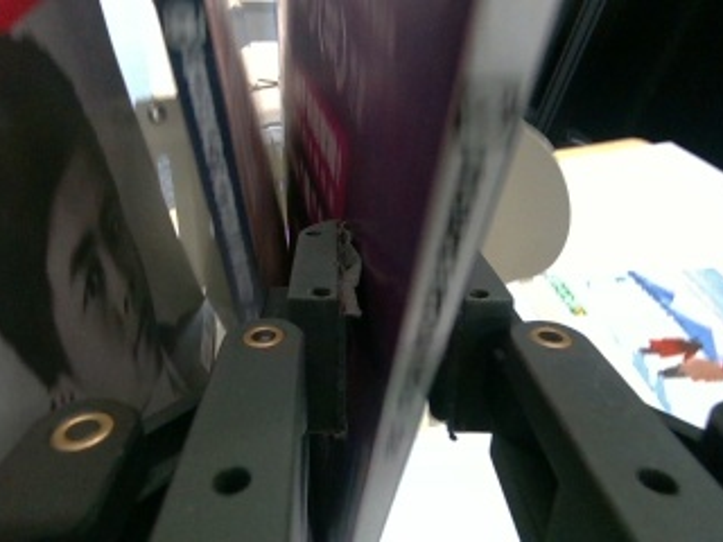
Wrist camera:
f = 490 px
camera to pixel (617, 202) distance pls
53 centimetres

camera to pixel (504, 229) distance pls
25 centimetres

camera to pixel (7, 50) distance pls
12 centimetres

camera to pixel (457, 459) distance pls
29 centimetres

